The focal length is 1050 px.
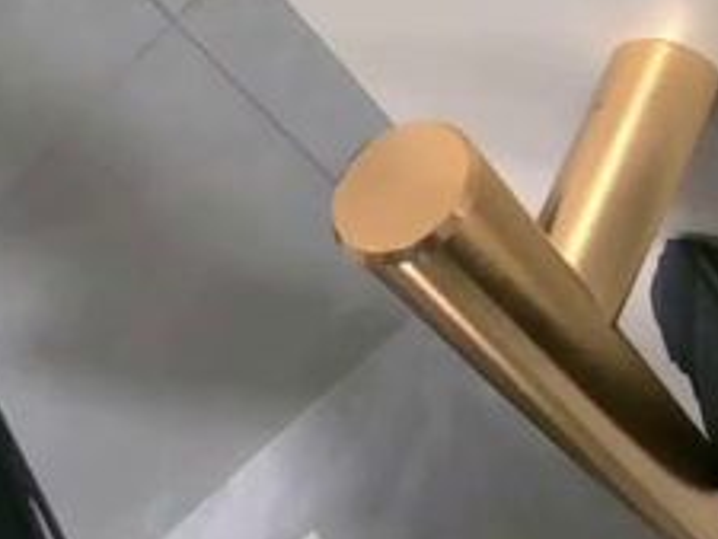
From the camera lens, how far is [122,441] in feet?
2.971

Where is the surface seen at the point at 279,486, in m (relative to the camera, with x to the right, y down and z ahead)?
(-0.075, 0.203, 0.969)

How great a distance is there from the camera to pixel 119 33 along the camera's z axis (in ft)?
2.155

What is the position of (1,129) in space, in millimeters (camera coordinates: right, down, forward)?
(-234, -93, 663)

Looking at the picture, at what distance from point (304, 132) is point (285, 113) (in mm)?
24

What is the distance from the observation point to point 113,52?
2.174ft

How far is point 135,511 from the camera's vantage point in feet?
3.203

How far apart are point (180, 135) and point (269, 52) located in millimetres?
84

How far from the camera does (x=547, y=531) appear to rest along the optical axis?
808 mm

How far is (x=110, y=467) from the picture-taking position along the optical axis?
922 millimetres

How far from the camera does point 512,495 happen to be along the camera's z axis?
0.835 meters

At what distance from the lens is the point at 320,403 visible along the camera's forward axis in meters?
0.972

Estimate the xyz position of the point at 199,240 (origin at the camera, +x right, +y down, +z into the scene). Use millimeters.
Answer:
(-122, -22, 791)

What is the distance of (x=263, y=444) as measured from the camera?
98.4cm

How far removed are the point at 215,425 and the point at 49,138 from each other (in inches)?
13.85
